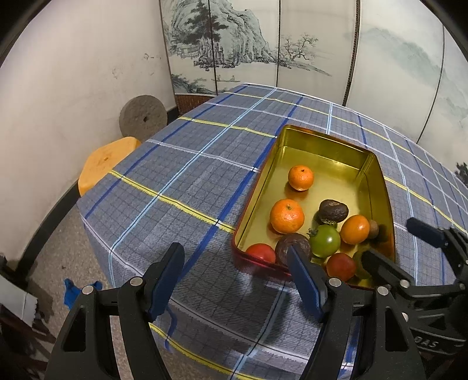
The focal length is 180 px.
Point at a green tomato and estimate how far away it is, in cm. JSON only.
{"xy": [324, 239], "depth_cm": 16.6}
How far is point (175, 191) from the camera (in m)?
0.25
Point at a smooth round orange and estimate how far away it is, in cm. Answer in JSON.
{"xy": [286, 214], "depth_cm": 18.8}
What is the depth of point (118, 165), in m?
0.30
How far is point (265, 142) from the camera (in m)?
0.33
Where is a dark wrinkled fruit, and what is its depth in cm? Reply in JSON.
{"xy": [332, 211], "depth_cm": 19.3}
